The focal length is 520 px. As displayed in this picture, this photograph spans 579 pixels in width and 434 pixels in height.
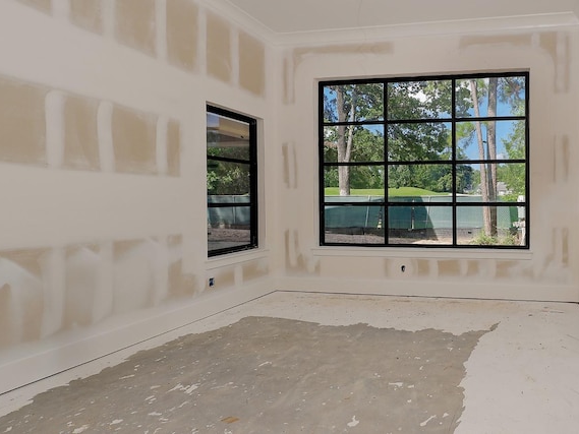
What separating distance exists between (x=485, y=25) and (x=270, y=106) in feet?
8.69

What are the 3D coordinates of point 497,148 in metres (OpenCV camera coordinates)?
(2.42, -0.79, 6.07)

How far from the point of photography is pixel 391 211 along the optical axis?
21.1ft

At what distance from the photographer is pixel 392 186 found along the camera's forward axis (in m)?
6.39

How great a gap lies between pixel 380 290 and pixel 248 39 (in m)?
3.30

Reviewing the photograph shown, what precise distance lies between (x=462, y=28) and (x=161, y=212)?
4008 mm

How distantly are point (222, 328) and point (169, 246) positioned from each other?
0.86 m

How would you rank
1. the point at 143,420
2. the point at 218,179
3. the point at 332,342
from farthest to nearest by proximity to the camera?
the point at 218,179 → the point at 332,342 → the point at 143,420

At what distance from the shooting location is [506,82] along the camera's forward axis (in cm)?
605

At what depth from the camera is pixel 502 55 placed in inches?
232

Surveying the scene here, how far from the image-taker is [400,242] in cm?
639

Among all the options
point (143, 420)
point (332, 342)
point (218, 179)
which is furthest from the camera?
point (218, 179)

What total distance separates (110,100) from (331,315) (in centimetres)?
283

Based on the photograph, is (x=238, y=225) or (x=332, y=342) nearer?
(x=332, y=342)

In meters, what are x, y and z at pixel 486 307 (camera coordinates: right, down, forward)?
(2.08, 0.95, 5.49)

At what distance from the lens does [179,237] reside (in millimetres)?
4679

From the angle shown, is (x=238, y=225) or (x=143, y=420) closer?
(x=143, y=420)

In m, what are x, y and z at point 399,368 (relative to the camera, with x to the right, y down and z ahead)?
(0.74, 1.02, 3.50)

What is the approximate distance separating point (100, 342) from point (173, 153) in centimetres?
170

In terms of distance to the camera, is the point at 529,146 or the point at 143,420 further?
the point at 529,146

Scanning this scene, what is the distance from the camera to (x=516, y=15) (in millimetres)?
5699

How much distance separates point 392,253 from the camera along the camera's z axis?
628 centimetres

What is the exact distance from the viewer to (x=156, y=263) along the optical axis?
172 inches
